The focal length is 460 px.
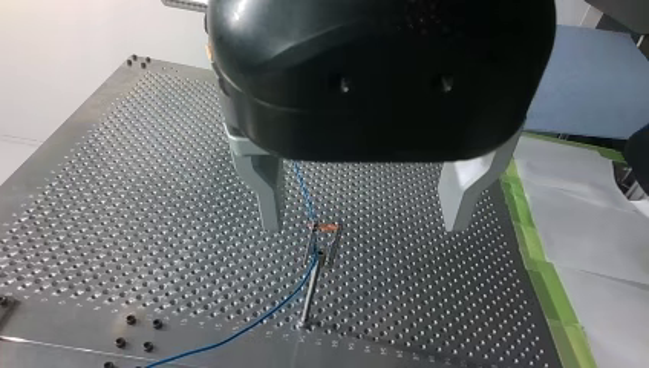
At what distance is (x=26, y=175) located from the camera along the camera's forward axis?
687 mm

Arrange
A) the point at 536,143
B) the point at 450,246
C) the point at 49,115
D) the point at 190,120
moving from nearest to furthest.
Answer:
the point at 450,246
the point at 190,120
the point at 536,143
the point at 49,115

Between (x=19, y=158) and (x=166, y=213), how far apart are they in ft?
4.600

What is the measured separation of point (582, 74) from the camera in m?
1.240

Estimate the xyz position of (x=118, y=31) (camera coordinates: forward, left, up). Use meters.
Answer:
(1.501, 0.679, 0.537)

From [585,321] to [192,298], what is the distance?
54.2cm

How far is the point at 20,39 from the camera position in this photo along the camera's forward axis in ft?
5.029

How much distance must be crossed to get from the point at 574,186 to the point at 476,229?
1.024ft

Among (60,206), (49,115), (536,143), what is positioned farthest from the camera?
(49,115)

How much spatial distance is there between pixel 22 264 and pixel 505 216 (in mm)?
731

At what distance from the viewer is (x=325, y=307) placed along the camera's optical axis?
0.598 meters

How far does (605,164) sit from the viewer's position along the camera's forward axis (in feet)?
3.422

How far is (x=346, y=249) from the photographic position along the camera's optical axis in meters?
0.686

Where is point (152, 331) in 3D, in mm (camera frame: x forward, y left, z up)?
(528, 201, -151)

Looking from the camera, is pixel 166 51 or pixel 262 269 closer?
pixel 262 269

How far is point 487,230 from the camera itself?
78.0 cm

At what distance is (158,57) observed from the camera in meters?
1.555

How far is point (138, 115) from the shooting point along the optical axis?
33.96 inches

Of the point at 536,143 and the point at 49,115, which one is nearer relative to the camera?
the point at 536,143

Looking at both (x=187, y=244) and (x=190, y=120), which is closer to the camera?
(x=187, y=244)

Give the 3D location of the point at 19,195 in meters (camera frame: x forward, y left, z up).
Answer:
(0.654, 0.436, 0.004)

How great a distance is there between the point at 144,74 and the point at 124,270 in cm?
55.0

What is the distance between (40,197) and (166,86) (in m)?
0.385
